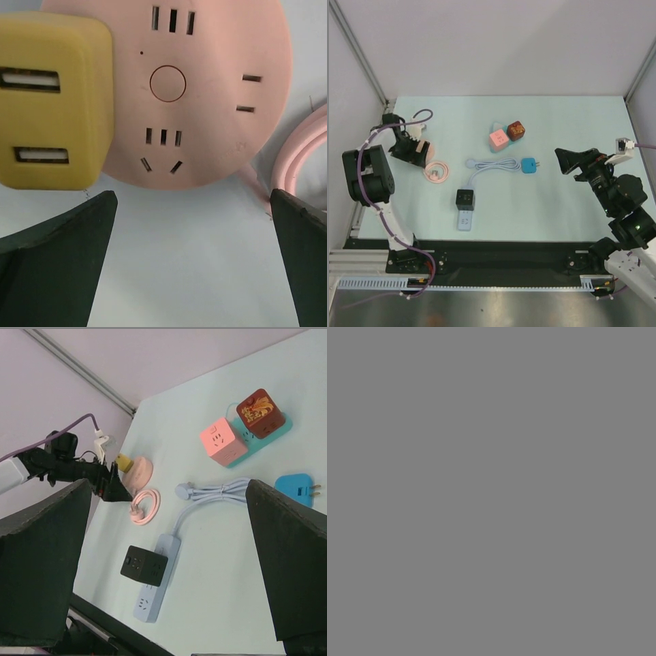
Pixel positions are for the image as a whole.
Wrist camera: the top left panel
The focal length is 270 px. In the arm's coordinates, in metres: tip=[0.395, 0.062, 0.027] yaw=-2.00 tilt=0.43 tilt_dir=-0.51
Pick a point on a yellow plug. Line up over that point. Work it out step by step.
Yellow plug: pixel (43, 102)
Where the gripper would land: (191, 179)
Offset right in the image ≈ -0.038 m
Offset up in the image ≈ 0.066 m
Image right, in the arm's axes = (cos(yaw), sin(yaw)) = (cos(-2.00), sin(-2.00)) = (-0.416, -0.909)
Image up, in the arm's axes = (-sin(yaw), cos(yaw)) = (0.909, -0.416)
Move = offset right × image right + offset up × image up = -0.038 × (-0.416, -0.909) + 0.066 × (0.909, -0.416) = (0.076, 0.007) m
Goal = tip + move = (0.395, 0.062) + (0.076, 0.007) = (0.471, 0.069) m
Length of the move = √(0.076² + 0.007²) = 0.076 m
Lined up before the move (within 0.02 m)? 0.076 ≥ 0.02, so no
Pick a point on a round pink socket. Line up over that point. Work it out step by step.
Round pink socket: pixel (193, 88)
Where the gripper would land: (191, 179)
Offset right in the image ≈ 0.001 m
Offset up in the image ≈ 0.061 m
Image right, in the arm's axes = (cos(yaw), sin(yaw)) = (cos(-2.00), sin(-2.00)) = (-0.416, -0.909)
Image up, in the arm's axes = (-sin(yaw), cos(yaw)) = (0.909, -0.416)
Move = offset right × image right + offset up × image up = 0.001 × (-0.416, -0.909) + 0.061 × (0.909, -0.416) = (0.055, -0.026) m
Goal = tip + move = (0.395, 0.062) + (0.055, -0.026) = (0.450, 0.036) m
Length of the move = √(0.055² + (-0.026)²) = 0.061 m
Lined up before the move (within 0.02 m)? 0.061 ≥ 0.02, so no
